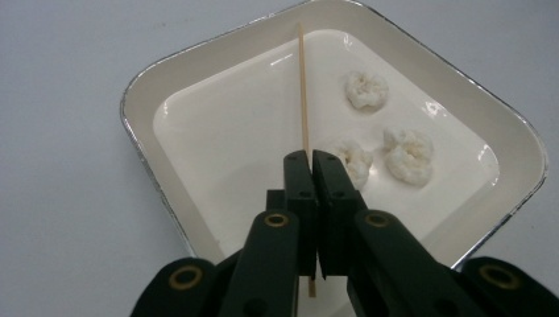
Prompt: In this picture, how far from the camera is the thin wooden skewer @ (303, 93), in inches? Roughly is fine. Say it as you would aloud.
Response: Six inches.

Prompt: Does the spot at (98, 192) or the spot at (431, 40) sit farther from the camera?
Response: The spot at (431, 40).

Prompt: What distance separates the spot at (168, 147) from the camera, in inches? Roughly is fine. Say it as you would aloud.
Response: Five inches.

